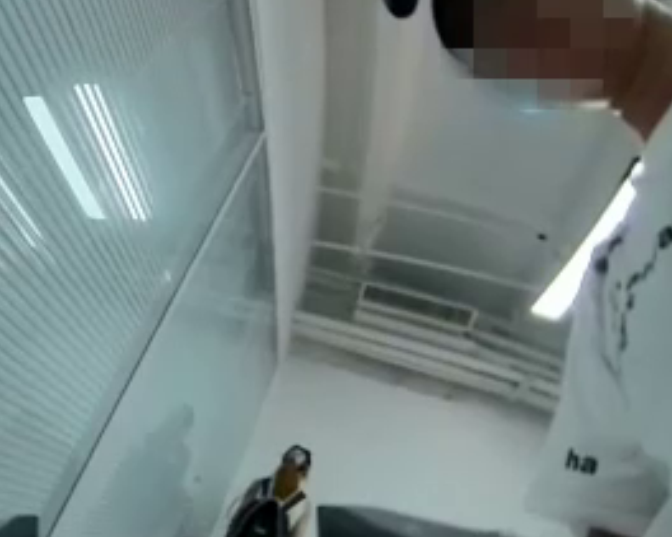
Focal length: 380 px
distance from camera to point (322, 204) in m? Number only.
Answer: 3.50
distance camera point (367, 64)
Measure in m. Number only.
Answer: 2.68
For this image, determine the depth of point (215, 136). Measure in m. Number only.
Answer: 1.20
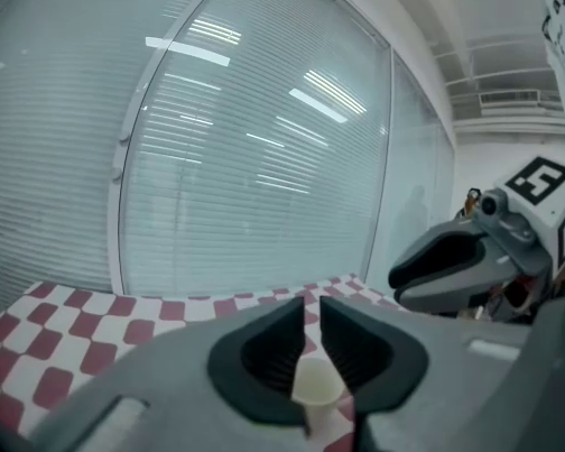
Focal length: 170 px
distance from camera to point (330, 204) in m? Number only.
Answer: 0.72
distance camera point (316, 350)
Measure in m. Number only.
Answer: 0.38
For this image, determine the depth of point (394, 285). Measure in m. Number only.
Answer: 0.14
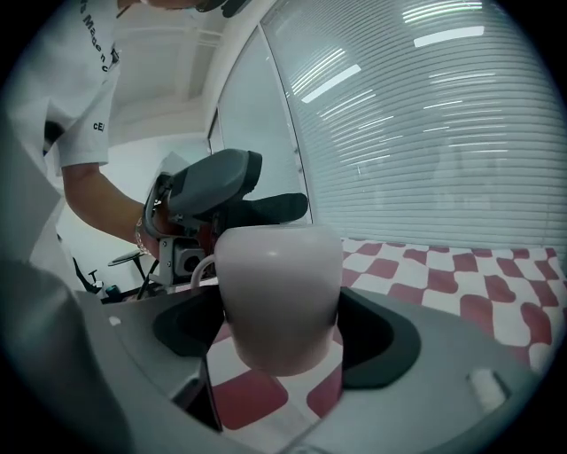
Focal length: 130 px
distance from camera to the cup at (279, 293) in m? Number only.
Answer: 0.05
distance camera point (349, 208)
Measure in m. Number only.
Answer: 0.48
For this image, determine the depth of point (276, 136). Measure in m. Number only.
Answer: 0.69
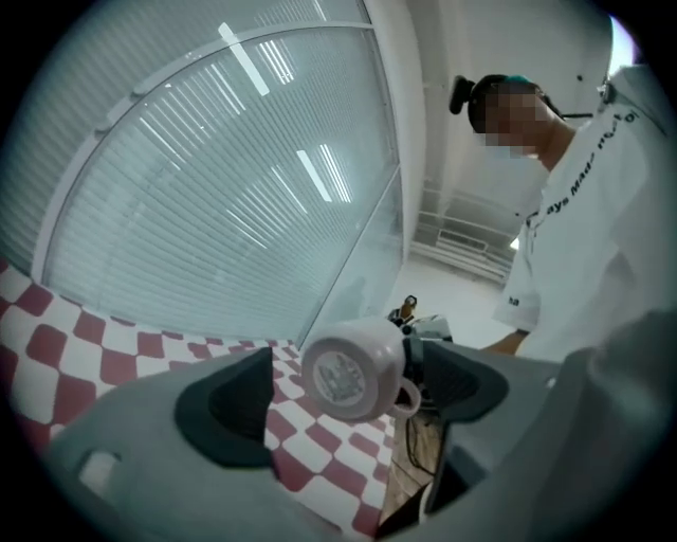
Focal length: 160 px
distance from camera to point (435, 337) in m? Number only.
Answer: 0.23
distance camera point (400, 282)
Measure in m. Number only.
Answer: 3.51
For this image, determine the depth of point (217, 170). Measure in m. Number only.
Answer: 0.31
